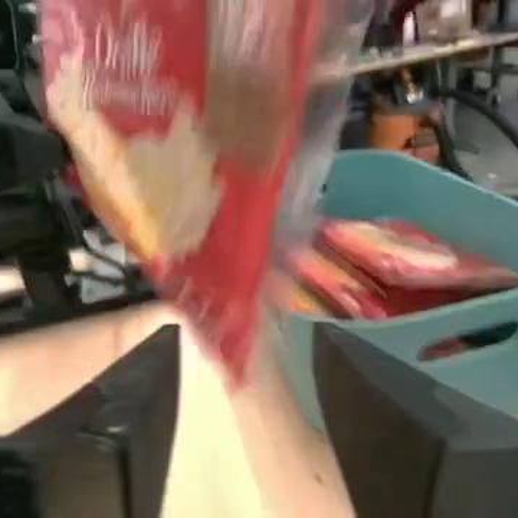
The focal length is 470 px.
Is the red popcorn packet near (390, 249) at a distance of less than 40 cm from the tips of the gripper fingers?
Answer:
yes
if the hand moves 20 cm straight ahead, does it still fall short of the teal basket near (380, 186)
Answer:
yes
Where is the teal basket near (380, 186) left-right relative to the gripper fingers, and how far, in centimetres? Count left as positive.
Answer:
-16.5
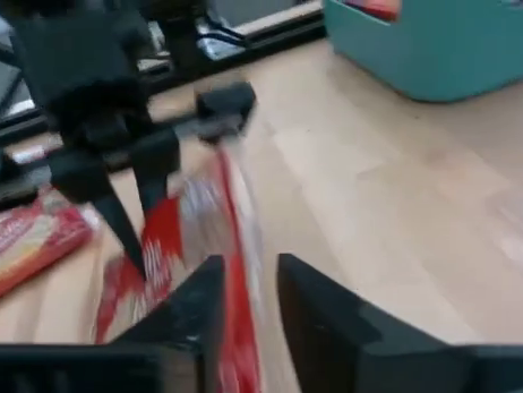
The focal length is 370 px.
Is the teal basket near (459, 47) at a distance of less than 80 cm from the tips of the gripper fingers?
Answer:
yes
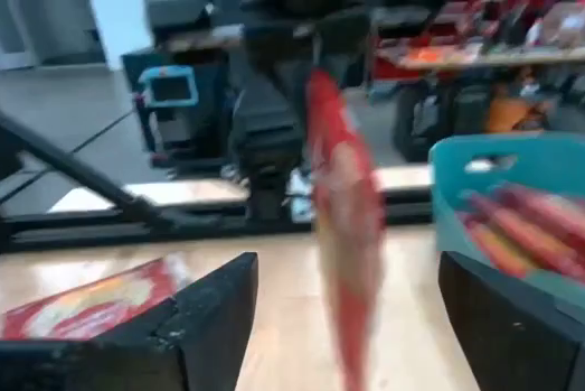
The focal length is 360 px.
Is the teal basket near (563, 164) at a distance of less than 30 cm from the tips of the gripper fingers?
Answer:
no
